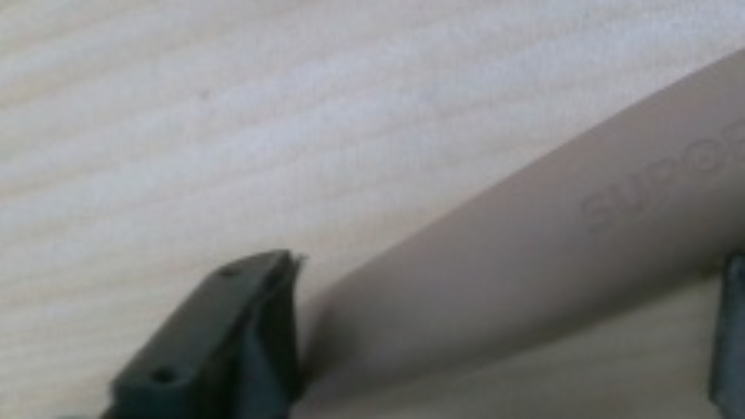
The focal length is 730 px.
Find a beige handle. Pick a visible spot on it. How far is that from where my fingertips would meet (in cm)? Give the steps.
Where the fingertips would meet: pixel (498, 291), depth ≈ 11.2 cm
Beige handle: pixel (713, 161), depth ≈ 10.8 cm
Ahead = object depth - fingertip depth = 10.8 - 11.2 = -0.4 cm
Right of the fingertips ≈ 3.2 cm
Down from the fingertips ≈ -2.0 cm
Total distance = √(ahead² + right² + down²) = √((-0.4)² + 3.2² + (-2.0)²) = 3.8 cm
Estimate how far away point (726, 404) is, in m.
0.09
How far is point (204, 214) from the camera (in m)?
0.15
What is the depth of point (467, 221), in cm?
9.9
